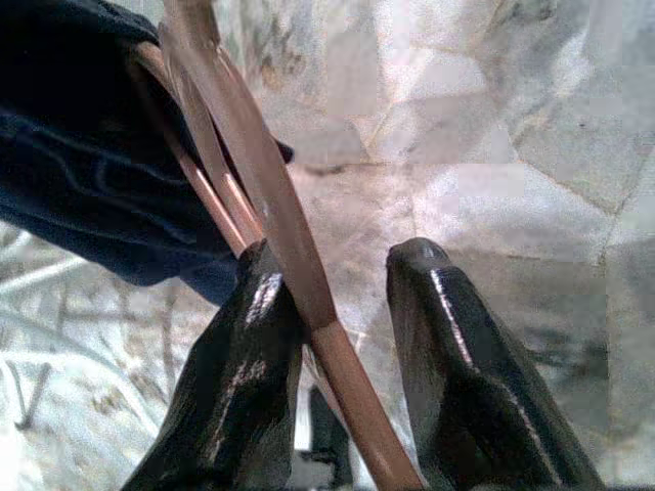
**The surface at column 294, row 126 and the bar at column 270, row 220: which is further from the camera?**
the surface at column 294, row 126

**Which one is more distant from the lens: the surface at column 313, row 15 or the surface at column 251, row 305?**
the surface at column 313, row 15

**Given 0.1 m, is the surface at column 208, row 50 nearer the camera than that?**
yes

